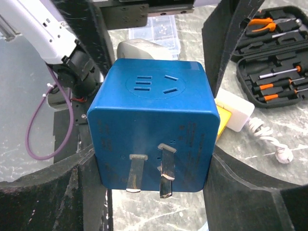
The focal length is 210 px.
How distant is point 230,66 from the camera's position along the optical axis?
549 millimetres

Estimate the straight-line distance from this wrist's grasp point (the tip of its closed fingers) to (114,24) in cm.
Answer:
11.3

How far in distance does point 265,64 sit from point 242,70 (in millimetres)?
59

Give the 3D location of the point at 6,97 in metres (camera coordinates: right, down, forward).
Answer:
(-0.399, -0.048, 0.577)

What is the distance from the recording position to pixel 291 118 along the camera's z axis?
1.528 feet

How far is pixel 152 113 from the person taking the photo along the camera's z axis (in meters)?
0.091

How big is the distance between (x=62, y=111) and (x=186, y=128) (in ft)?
1.647

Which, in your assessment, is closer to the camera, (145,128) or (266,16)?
(145,128)

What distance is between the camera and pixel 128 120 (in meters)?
0.094

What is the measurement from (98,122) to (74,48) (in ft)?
1.266

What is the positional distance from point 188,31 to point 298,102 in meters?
0.357

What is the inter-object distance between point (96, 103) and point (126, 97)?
0.53 inches

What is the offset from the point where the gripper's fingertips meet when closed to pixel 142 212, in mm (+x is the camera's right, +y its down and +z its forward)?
(-24, 173, 264)

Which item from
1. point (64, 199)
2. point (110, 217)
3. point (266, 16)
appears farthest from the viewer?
point (266, 16)

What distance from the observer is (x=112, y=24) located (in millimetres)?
188

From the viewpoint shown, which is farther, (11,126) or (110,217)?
(11,126)

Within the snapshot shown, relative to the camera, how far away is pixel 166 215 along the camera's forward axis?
1.332ft

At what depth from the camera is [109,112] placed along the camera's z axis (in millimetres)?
92

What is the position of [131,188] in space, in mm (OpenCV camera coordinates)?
(-10, 33, 96)

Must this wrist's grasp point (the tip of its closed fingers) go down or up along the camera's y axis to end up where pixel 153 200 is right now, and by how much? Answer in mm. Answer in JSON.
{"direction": "down", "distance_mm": 153}

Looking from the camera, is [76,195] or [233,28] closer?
[76,195]

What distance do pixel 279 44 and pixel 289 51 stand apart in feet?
0.103

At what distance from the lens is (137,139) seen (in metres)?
0.100

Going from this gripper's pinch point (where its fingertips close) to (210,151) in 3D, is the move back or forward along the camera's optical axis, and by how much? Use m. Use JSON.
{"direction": "back", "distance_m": 0.047}

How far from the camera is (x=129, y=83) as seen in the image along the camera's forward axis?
0.357ft

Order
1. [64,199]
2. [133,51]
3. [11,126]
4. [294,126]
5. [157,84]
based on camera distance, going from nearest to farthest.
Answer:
[64,199] < [157,84] < [133,51] < [294,126] < [11,126]

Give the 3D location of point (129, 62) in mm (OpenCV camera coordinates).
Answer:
(-15, -33, 130)
